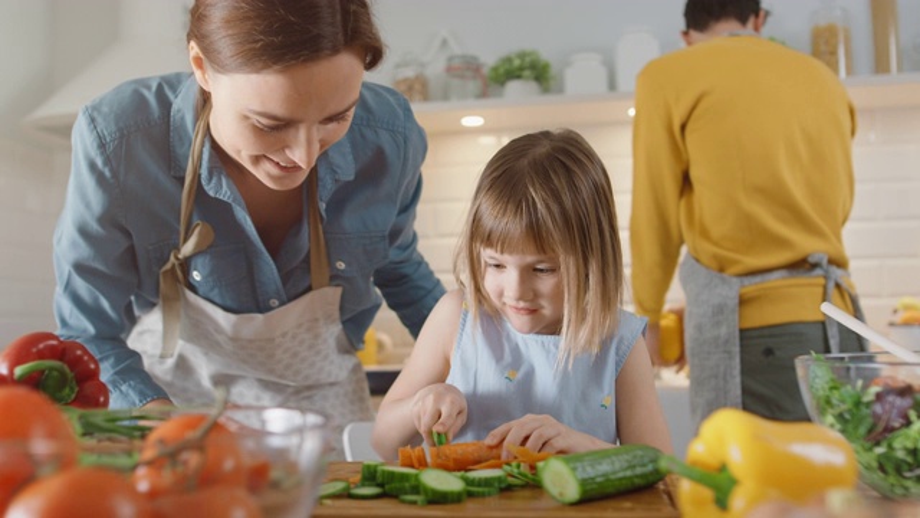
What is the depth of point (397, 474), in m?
0.934
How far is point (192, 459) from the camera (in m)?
0.497
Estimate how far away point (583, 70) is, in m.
3.291
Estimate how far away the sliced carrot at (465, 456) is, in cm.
108.7
